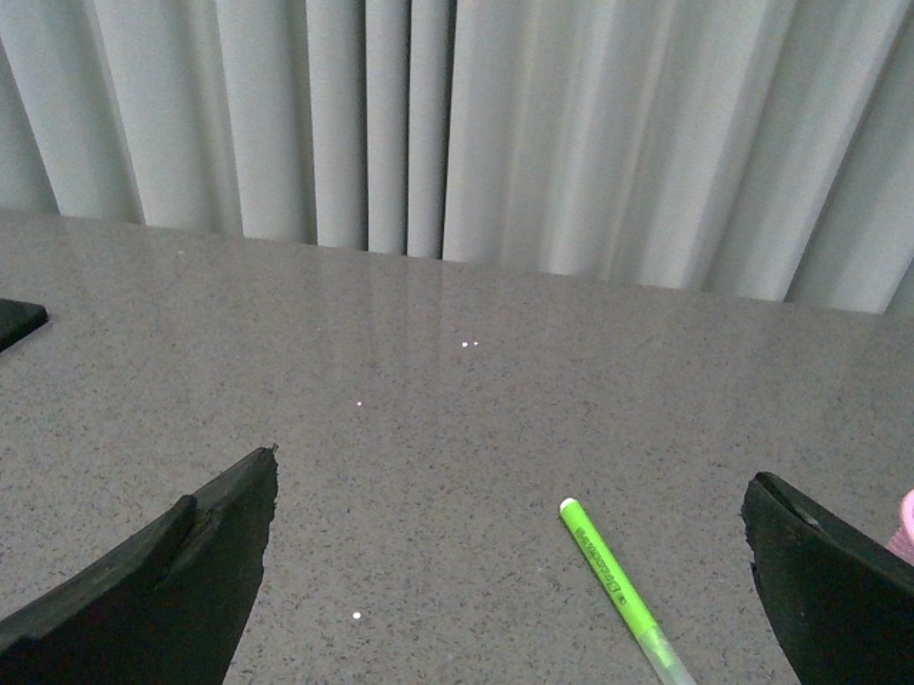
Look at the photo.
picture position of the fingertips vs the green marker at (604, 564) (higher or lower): Higher
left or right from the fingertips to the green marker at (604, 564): Right
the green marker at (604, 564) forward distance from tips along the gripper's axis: 0.155 m
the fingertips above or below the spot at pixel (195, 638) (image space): Above
